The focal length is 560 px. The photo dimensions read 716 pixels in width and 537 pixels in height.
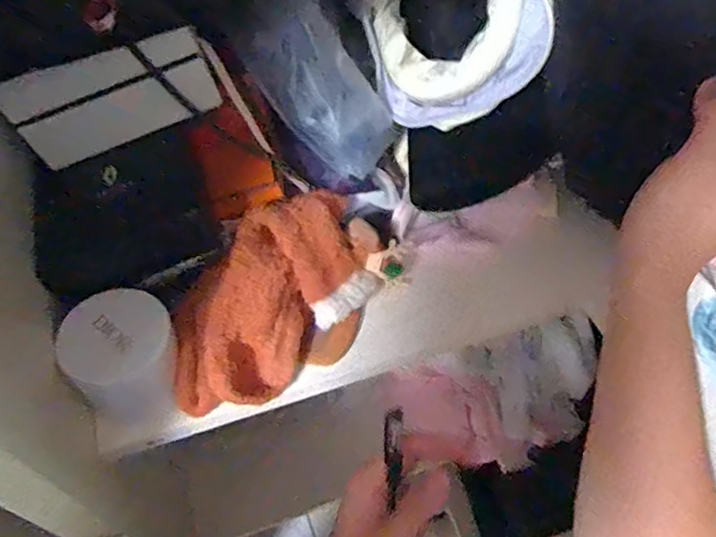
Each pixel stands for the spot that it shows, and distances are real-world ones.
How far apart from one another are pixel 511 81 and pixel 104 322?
1.203 feet

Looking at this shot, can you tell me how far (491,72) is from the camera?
0.473m

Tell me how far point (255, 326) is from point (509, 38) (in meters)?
0.303

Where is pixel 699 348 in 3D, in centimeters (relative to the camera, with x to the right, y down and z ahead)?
(28.3, 6.6, 46.7)

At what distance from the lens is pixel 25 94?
14.23 inches

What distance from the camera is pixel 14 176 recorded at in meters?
0.418

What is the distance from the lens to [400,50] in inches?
20.57

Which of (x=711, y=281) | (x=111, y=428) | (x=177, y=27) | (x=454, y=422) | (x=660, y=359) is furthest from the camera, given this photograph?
(x=454, y=422)

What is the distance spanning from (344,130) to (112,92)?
187mm

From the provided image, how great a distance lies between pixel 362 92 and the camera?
0.499 m

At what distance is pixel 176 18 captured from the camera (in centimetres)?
37.6

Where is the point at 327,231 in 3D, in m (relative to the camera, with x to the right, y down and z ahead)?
(-0.025, -0.030, 0.454)

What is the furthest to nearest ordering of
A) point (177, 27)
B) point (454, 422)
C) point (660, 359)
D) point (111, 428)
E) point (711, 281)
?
point (454, 422), point (711, 281), point (111, 428), point (177, 27), point (660, 359)

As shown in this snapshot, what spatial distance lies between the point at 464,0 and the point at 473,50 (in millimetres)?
74

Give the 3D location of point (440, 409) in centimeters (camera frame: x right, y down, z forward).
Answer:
(11.6, 19.7, 78.7)

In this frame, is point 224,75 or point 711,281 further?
point 711,281

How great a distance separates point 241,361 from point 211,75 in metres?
0.214

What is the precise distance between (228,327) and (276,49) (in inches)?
8.62

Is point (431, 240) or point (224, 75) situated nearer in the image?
point (224, 75)

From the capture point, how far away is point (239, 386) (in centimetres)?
40.6

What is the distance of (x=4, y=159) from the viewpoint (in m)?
0.401

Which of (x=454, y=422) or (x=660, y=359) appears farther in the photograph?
(x=454, y=422)

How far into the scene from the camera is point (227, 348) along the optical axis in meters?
0.400
